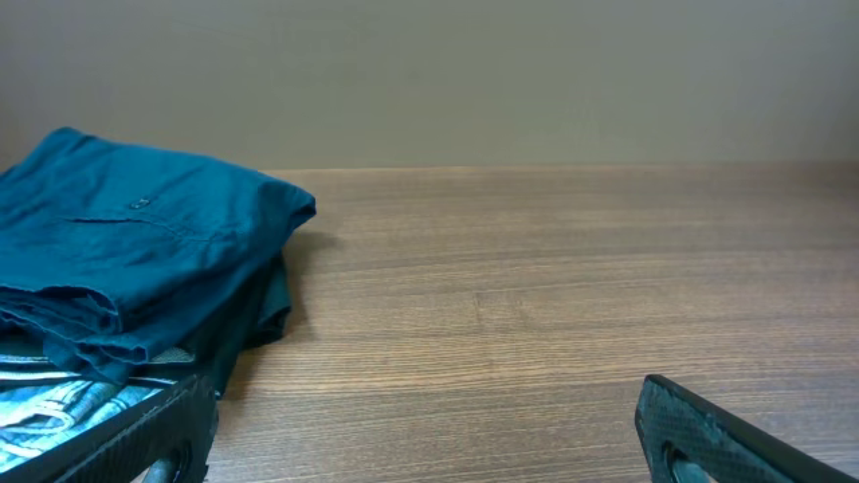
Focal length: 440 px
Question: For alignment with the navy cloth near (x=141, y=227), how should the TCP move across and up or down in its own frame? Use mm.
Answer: left: 206 mm / down: 53 mm

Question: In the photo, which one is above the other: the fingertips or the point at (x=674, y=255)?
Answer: the point at (x=674, y=255)

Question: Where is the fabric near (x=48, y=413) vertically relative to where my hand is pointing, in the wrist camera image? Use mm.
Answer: down: 107 mm

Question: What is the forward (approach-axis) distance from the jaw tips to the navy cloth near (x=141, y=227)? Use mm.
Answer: 210 mm

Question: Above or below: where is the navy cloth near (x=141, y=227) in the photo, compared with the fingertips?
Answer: above

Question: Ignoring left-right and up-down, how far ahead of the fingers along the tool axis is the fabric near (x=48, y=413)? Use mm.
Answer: 91 mm

